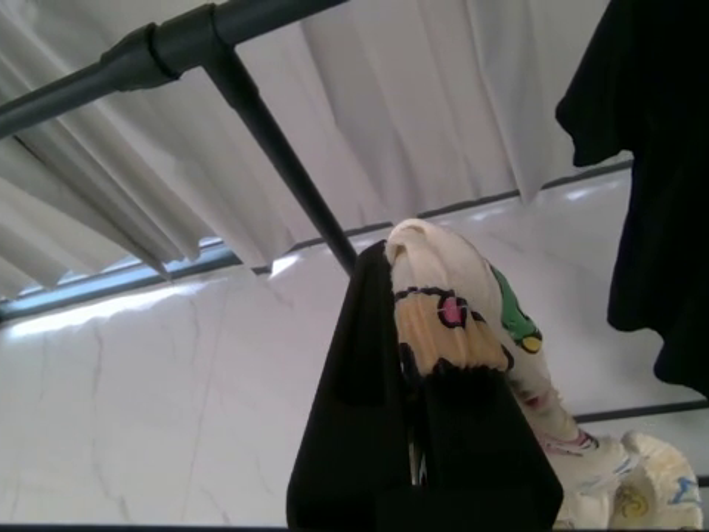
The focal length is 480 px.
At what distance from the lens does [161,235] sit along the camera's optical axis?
1.675 meters

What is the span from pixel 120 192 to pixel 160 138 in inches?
12.57

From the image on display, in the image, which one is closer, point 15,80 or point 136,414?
point 15,80

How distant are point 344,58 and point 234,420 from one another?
107.4cm

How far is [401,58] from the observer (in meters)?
1.178

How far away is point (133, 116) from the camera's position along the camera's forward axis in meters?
1.230

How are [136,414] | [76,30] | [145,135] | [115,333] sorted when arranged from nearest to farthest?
1. [76,30]
2. [145,135]
3. [136,414]
4. [115,333]

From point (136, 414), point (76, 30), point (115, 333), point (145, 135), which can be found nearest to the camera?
point (76, 30)

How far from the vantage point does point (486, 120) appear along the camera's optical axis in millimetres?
1326

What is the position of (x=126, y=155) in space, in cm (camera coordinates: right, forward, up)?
(-67.0, 140.0, 32.3)

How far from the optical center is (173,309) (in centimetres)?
180.2

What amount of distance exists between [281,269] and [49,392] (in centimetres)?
102.4

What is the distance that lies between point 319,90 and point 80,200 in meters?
0.865

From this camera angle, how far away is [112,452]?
154.7 cm

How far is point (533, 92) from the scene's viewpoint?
1.252 metres

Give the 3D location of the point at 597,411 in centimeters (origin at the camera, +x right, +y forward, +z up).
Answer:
(56.5, 110.5, -33.9)

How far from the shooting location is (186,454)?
1.442 metres

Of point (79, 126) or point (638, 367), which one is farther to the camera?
point (79, 126)

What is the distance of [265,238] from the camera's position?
1.669 meters

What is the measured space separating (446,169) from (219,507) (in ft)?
3.875

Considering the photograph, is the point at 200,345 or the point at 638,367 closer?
the point at 638,367

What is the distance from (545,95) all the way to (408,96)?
14.38 inches

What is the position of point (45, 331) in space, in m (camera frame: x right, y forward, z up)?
(-1.309, 2.006, -0.279)
